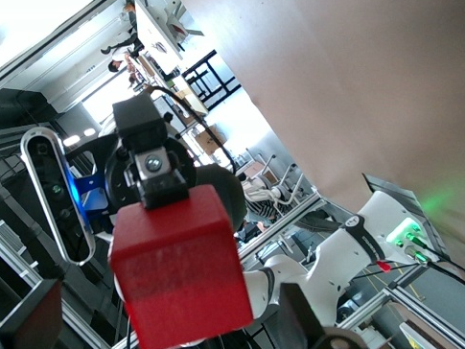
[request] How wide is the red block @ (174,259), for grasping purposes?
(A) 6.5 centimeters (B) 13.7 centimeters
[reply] (A)
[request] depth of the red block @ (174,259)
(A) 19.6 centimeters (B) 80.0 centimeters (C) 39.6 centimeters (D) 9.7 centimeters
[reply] (A)
